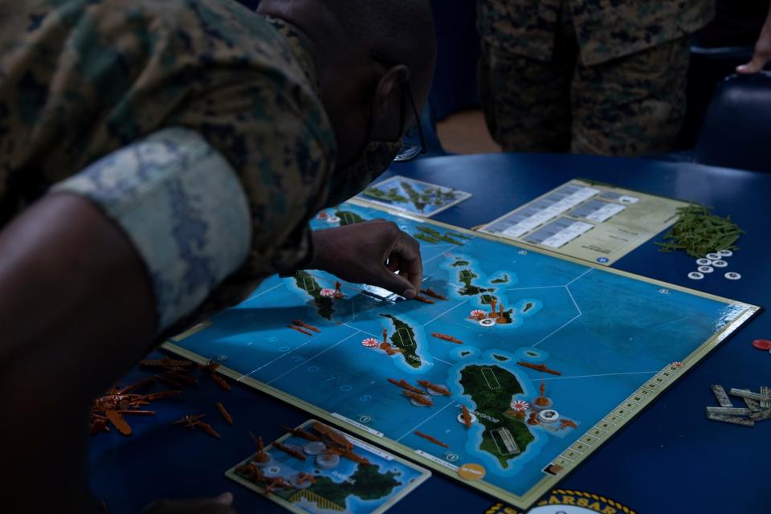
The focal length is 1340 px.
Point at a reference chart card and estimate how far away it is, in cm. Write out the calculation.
Pixel: (588, 221)
Edge pixels: (479, 229), (676, 216)
Apparent size = √((676 − 479)² + (229 − 216)²) = 197 px
True size ≈ 28.7 cm
Depth = focal length × true size / apparent size = 1340 × 28.7 / 197 = 195.2 cm
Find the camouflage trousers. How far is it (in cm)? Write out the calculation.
Pixel: (585, 99)
Edge pixels: (483, 100), (685, 99)
Apparent size = √((685 − 483)² + (100 − 99)²) = 202 px
True size ≈ 39.2 cm
Depth = focal length × true size / apparent size = 1340 × 39.2 / 202 = 260.0 cm
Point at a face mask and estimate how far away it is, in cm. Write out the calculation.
Pixel: (362, 171)
Edge pixels: (326, 206), (400, 140)
Apparent size = √((400 − 326)² + (206 − 140)²) = 99 px
True size ≈ 11.5 cm
Depth = focal length × true size / apparent size = 1340 × 11.5 / 99 = 155.7 cm
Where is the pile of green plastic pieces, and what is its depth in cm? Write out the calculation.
Pixel: (701, 233)
Edge pixels: (655, 243), (743, 230)
Apparent size = √((743 − 655)² + (243 − 230)²) = 89 px
True size ≈ 12.3 cm
Depth = focal length × true size / apparent size = 1340 × 12.3 / 89 = 185.2 cm
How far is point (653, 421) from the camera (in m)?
1.48
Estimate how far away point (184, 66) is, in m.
1.22
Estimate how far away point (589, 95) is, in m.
2.55
